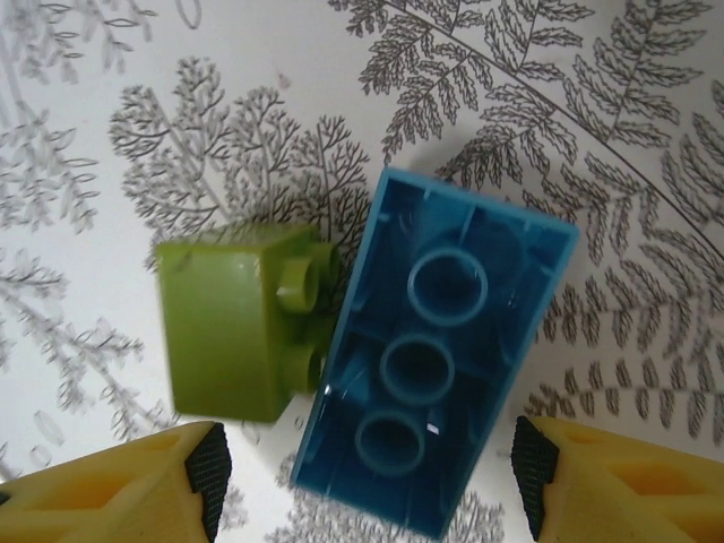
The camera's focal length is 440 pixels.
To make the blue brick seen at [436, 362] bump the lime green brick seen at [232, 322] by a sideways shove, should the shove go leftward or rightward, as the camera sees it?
Leftward
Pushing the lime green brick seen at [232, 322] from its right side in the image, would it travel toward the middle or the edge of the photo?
The edge
